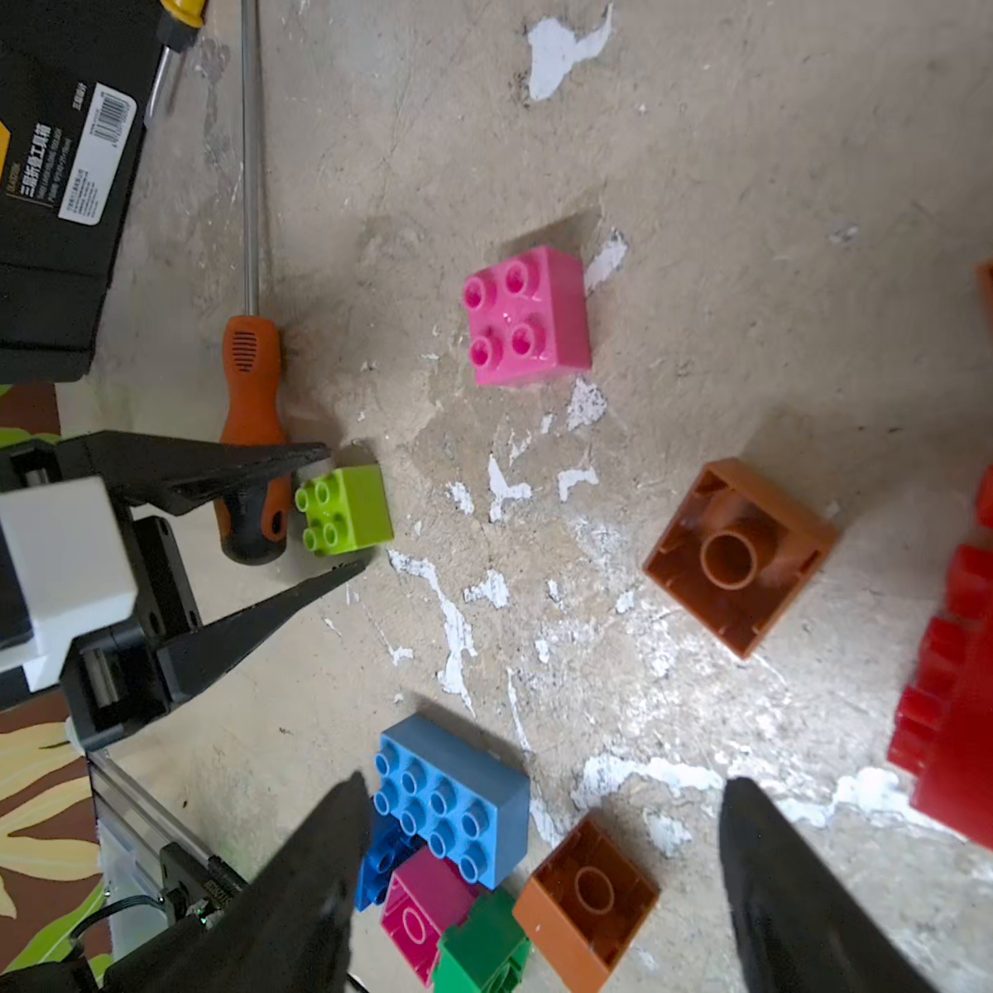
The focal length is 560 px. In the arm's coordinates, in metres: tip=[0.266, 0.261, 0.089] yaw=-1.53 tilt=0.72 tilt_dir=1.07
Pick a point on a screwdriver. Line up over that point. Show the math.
Screwdriver: at (251, 429)
Spot straight below the gripper: (714, 657)
Offset right in the picture ~ -0.212 m
Offset up in the picture ~ 0.060 m
Picture right, in the arm's axes = (cos(yaw), sin(yaw)) = (cos(-1.53), sin(-1.53)) = (0.041, -0.999)
Picture up, in the arm's axes = (-sin(yaw), cos(yaw)) = (0.999, 0.041)
Move = offset right * picture right + offset up * picture up = -0.212 * (0.041, -0.999) + 0.060 * (0.999, 0.041) = (0.051, 0.214) m
New position = tip + move = (0.266, 0.261) + (0.051, 0.214) = (0.317, 0.475) m
Distance to move = sqrt(0.051**2 + 0.214**2) = 0.220 m
Lined up already (within 0.02 m)? 0.220 >= 0.02, so no
